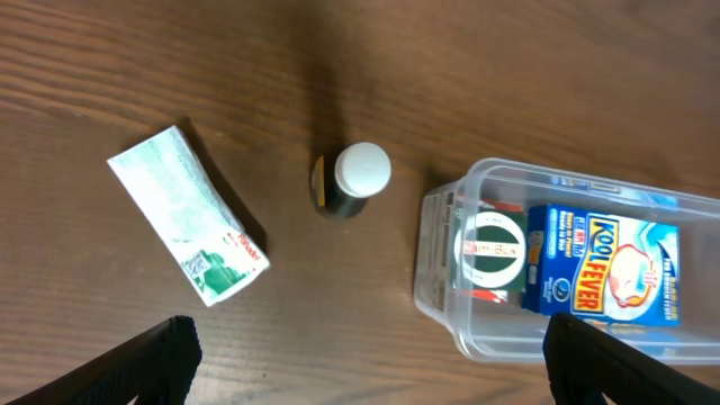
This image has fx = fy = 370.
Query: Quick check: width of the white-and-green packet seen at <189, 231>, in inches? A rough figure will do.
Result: 2 inches
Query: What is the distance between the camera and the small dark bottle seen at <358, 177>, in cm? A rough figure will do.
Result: 20 centimetres
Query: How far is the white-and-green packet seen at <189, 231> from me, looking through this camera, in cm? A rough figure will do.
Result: 25 centimetres
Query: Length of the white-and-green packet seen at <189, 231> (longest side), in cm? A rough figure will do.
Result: 12 centimetres
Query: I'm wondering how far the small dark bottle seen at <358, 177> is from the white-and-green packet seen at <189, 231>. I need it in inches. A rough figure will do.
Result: 5 inches
